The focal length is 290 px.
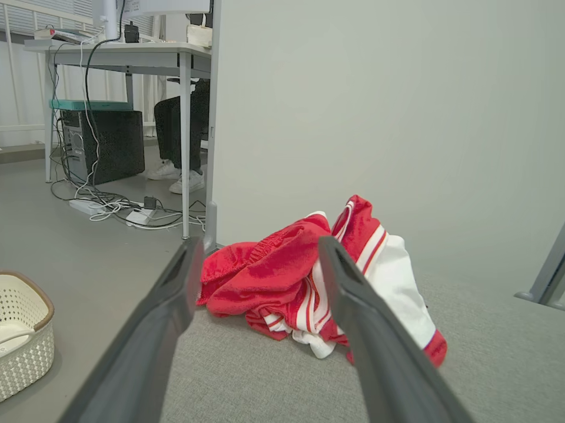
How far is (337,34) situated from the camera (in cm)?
75.7

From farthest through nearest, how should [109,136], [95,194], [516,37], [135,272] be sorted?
[109,136]
[95,194]
[135,272]
[516,37]

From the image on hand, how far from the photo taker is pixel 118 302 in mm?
849

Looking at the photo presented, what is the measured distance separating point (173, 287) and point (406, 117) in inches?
31.18

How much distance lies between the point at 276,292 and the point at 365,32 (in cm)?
71.4

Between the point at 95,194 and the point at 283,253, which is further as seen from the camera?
the point at 95,194

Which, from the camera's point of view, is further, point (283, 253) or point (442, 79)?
point (442, 79)

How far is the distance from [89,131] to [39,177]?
1.968 ft

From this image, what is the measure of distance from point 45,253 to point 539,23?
1.61m

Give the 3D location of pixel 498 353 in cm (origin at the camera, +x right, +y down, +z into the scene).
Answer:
(23.4, 15.5, 30.9)

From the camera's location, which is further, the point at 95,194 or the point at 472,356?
the point at 95,194

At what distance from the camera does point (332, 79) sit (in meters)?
0.79

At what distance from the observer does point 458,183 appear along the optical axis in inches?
28.92

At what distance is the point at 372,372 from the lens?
62 mm

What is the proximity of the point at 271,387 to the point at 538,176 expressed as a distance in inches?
29.89

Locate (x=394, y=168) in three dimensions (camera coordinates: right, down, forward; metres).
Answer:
(0.297, -0.112, 0.787)

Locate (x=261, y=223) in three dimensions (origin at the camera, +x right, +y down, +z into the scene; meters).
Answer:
(-0.073, 0.044, 1.007)

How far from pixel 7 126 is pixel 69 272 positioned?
200.4 cm

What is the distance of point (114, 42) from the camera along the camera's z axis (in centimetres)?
117.9

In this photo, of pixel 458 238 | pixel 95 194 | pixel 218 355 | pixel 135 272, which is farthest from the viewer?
pixel 95 194

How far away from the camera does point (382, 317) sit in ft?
0.23

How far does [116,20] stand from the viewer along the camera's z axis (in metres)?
1.20

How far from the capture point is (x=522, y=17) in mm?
608
